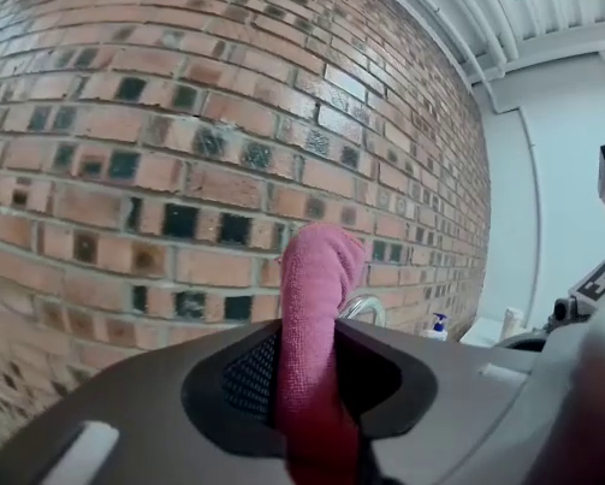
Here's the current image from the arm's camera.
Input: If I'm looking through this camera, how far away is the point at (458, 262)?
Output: 671 millimetres
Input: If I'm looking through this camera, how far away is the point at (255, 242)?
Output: 275 millimetres
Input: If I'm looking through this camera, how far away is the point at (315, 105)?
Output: 292 millimetres
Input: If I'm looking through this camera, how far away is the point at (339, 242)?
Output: 108 millimetres
